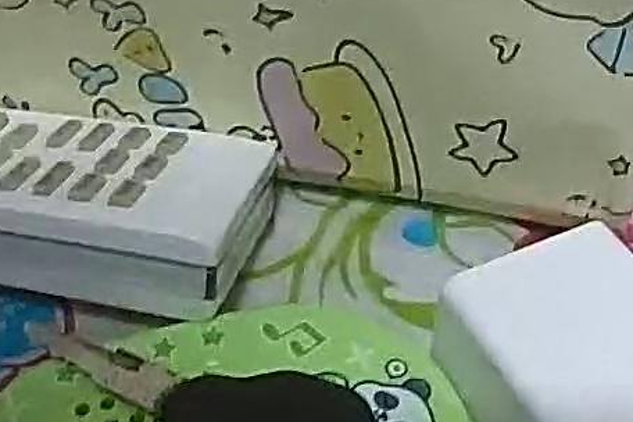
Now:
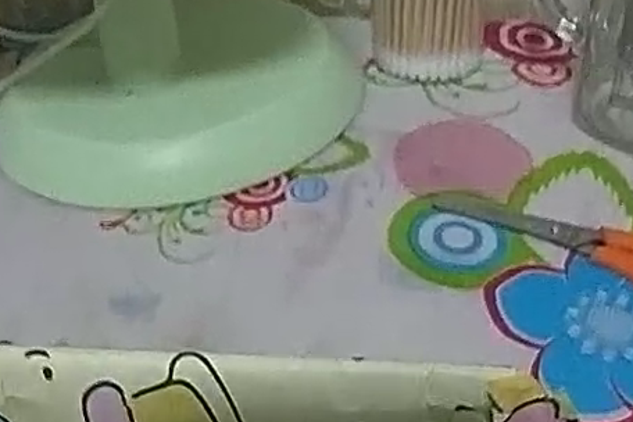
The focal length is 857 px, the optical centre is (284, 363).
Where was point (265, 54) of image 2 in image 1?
out of view
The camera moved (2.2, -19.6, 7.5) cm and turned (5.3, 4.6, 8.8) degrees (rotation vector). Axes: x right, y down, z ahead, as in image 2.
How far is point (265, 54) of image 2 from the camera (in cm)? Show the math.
Same point in image 1: out of view, so can't triangulate
Depth by eye ≈ 36.7 cm
